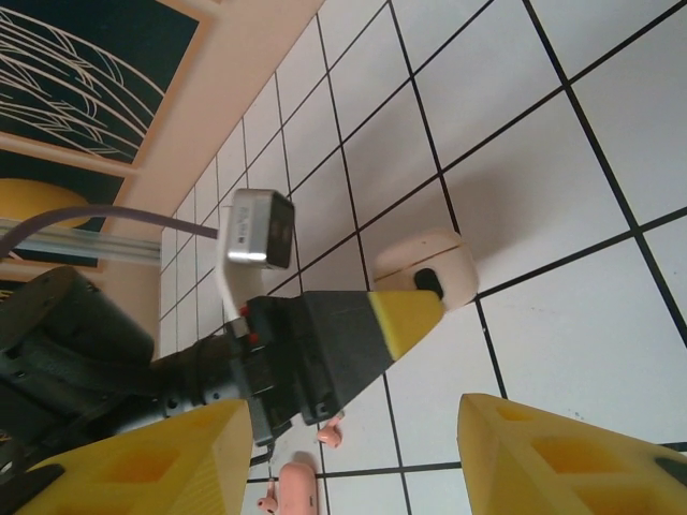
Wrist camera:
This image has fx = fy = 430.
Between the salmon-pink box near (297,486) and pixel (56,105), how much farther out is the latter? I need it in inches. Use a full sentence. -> The distance from the camera to pixel (56,105) minus the distance to the salmon-pink box near (297,486) comes out to 7.8 inches.
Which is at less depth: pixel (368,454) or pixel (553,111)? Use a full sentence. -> From the camera's viewpoint, the closer of pixel (368,454) and pixel (553,111) is pixel (553,111).
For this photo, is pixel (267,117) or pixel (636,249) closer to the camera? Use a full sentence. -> Checking pixel (267,117) against pixel (636,249), the one with less depth is pixel (636,249).
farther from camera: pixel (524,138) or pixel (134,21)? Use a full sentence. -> Of pixel (524,138) and pixel (134,21), the one sitting further away is pixel (134,21).
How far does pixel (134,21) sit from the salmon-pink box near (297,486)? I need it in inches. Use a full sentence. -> The 3D distance between the salmon-pink box near (297,486) and pixel (134,21) comes to 21.0 inches.
